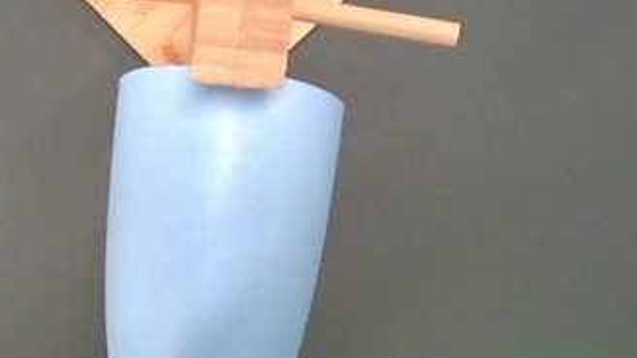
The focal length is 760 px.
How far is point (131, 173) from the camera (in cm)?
24.0
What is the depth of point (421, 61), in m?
0.55
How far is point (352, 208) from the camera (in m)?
0.58
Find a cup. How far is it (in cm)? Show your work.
Position in the image: (221, 171)
Edges: (108, 237), (319, 264)
Apparent size = √((319 − 108)² + (264 − 237)²) = 213 px
Actual size ≈ 6.9 cm
Depth = focal length × actual size ÷ apparent size = 760 × 6.9 ÷ 213 = 24.6 cm
